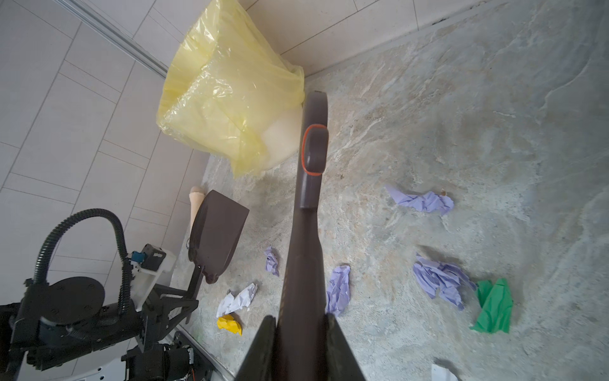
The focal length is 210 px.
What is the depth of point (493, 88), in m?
0.319
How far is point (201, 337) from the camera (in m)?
0.567
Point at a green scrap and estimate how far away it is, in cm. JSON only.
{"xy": [493, 297], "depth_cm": 23.8}
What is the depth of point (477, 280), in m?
0.270
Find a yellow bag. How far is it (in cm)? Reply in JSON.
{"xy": [233, 90], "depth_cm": 35.4}
